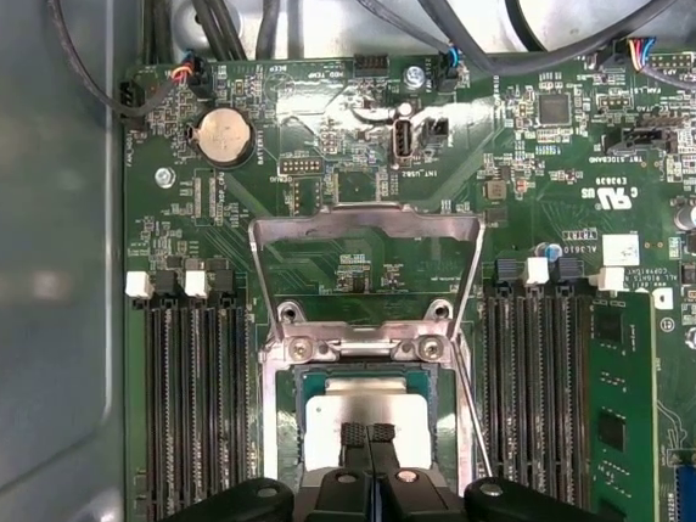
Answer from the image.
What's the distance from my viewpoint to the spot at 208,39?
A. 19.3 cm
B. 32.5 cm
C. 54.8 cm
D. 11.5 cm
A. 19.3 cm
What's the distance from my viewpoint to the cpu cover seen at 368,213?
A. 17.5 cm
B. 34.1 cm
A. 17.5 cm
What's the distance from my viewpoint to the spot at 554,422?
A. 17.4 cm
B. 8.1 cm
A. 17.4 cm
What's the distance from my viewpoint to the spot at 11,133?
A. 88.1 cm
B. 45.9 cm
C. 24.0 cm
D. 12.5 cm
D. 12.5 cm
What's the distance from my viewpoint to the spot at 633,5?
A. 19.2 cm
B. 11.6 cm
A. 19.2 cm
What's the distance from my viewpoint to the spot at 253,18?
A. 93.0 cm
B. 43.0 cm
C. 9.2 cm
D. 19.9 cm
D. 19.9 cm
